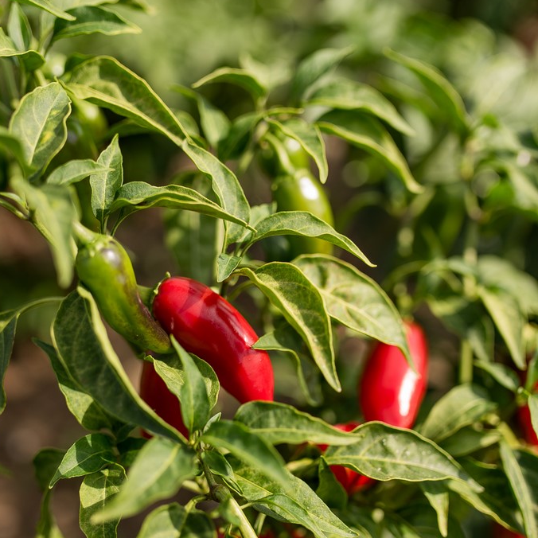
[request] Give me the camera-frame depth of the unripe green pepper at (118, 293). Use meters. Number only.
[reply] 0.581
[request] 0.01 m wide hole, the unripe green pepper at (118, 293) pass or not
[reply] no
